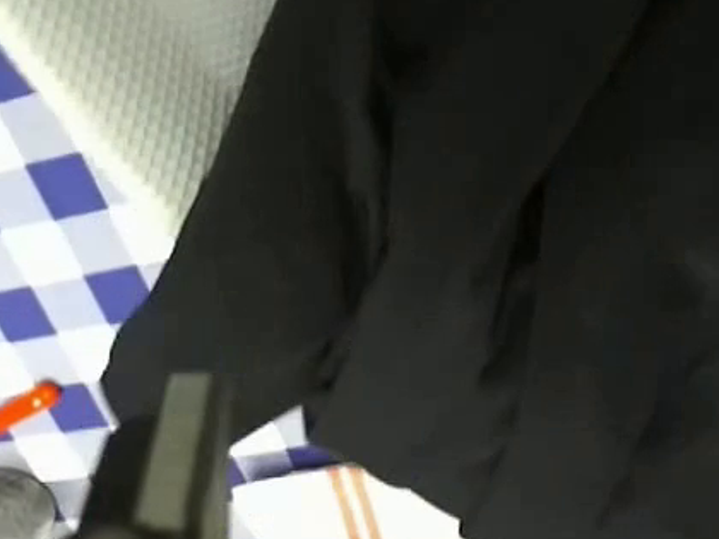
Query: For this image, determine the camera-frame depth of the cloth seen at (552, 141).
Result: 0.350 m
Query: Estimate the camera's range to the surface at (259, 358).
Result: 0.347 m
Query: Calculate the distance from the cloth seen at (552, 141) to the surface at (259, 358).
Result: 0.101 m
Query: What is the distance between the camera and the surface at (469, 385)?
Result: 0.363 m
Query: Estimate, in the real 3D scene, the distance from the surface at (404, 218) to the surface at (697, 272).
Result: 0.084 m
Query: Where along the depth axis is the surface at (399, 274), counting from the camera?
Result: 0.347 m
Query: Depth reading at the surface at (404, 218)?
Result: 0.346 m
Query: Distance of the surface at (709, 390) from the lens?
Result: 0.367 m
